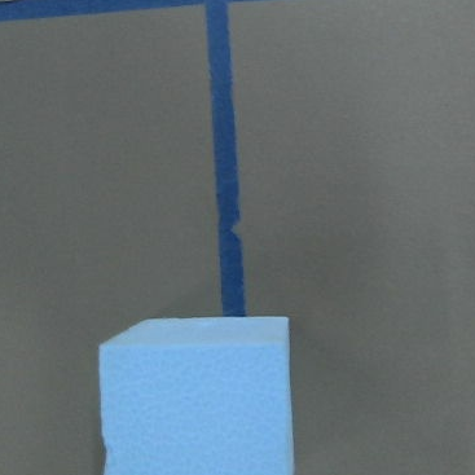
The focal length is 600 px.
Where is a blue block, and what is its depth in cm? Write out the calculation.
Pixel: (196, 390)
Opposite edges: (102, 409), (290, 404)
Apparent size = √((290 - 102)² + (409 - 404)²) = 188 px
Physical size ≈ 5.6 cm
Distance from the camera = focal length · physical size / apparent size = 600 · 5.6 / 188 = 17.9 cm
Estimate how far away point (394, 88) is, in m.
0.248
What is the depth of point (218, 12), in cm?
25.9
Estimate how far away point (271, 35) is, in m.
0.255
